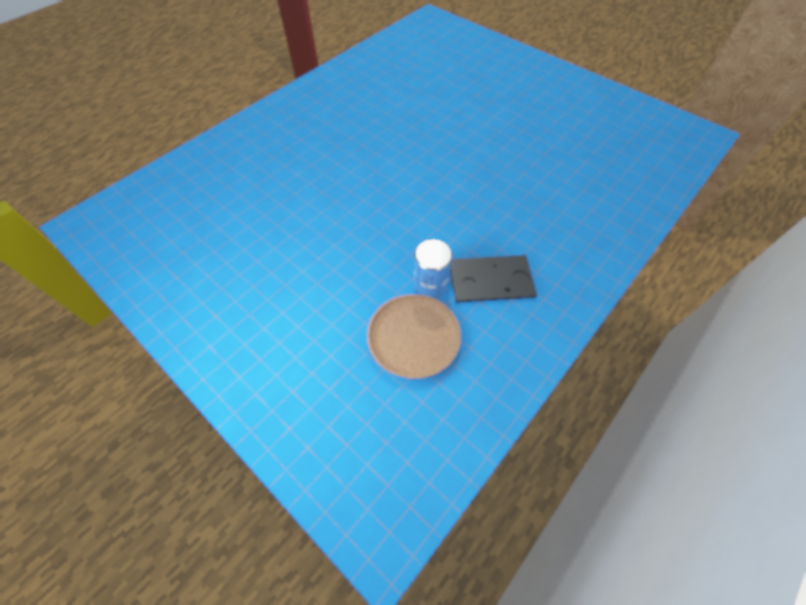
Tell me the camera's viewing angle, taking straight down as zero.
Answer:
31 degrees
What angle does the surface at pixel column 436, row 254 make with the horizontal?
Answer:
0 degrees
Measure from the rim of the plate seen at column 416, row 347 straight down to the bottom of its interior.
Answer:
16 mm
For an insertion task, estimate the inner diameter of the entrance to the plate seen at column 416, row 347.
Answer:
177 mm
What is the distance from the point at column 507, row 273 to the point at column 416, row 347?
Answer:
268 mm
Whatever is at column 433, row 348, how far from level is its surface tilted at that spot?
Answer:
0 degrees
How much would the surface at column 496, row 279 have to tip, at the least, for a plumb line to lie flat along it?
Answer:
90 degrees
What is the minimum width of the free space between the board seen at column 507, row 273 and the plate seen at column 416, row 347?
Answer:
31 mm
